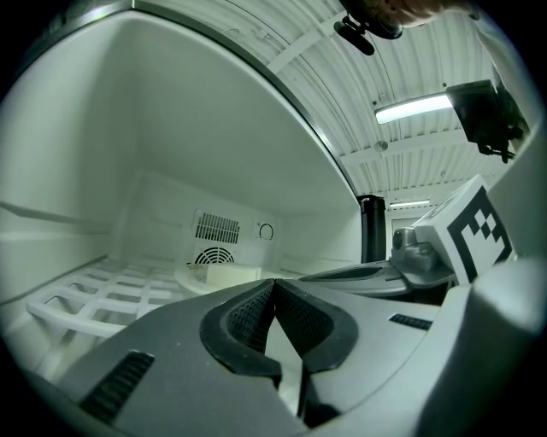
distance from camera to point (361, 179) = 3.65 m.
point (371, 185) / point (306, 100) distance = 3.63 m.
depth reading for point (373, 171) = 3.12 m.
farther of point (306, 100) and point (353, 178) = Point (353, 178).
